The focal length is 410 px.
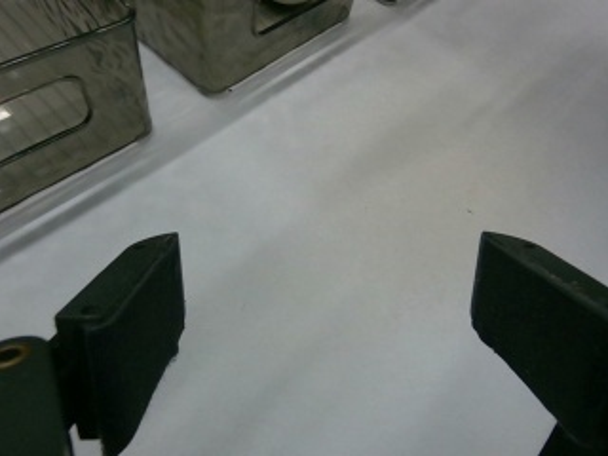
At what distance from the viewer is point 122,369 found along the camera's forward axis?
0.226 feet

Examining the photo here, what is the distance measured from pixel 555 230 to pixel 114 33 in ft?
0.886

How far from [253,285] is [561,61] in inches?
12.98

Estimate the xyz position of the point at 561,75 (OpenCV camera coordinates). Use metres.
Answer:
(0.213, -0.127, 0.343)

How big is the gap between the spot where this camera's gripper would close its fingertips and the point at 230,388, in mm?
104

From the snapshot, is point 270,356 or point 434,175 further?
point 434,175

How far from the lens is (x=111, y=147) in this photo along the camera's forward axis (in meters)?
0.225

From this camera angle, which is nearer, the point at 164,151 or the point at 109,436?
the point at 109,436

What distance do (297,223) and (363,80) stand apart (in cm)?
13.2

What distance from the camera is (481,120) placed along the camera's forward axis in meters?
0.299

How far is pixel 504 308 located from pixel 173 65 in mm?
254

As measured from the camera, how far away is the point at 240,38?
24.4cm

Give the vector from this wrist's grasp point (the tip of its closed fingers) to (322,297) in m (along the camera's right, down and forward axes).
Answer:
(0.002, 0.028, 0.100)

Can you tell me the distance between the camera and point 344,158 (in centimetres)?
26.1

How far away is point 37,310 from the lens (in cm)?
18.6

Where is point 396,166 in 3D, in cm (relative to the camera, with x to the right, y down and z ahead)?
(5.9, -3.9, 26.5)

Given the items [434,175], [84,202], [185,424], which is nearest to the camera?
[185,424]

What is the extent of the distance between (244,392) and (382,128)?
187 mm

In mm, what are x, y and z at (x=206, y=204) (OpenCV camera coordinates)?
(-54, -13, 228)

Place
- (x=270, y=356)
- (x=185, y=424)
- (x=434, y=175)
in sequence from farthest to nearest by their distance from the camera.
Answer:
(x=434, y=175) → (x=270, y=356) → (x=185, y=424)

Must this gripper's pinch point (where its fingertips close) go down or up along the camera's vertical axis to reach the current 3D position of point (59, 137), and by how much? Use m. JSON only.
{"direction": "up", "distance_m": 0.051}

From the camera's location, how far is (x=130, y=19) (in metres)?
0.180

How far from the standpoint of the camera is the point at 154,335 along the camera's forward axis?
8.1 cm

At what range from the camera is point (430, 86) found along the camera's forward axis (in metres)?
0.307

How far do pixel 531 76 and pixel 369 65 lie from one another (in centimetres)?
13.7

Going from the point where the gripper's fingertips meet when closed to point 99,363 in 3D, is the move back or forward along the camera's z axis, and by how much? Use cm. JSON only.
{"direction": "back", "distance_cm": 4.9}

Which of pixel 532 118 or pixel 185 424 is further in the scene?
pixel 532 118
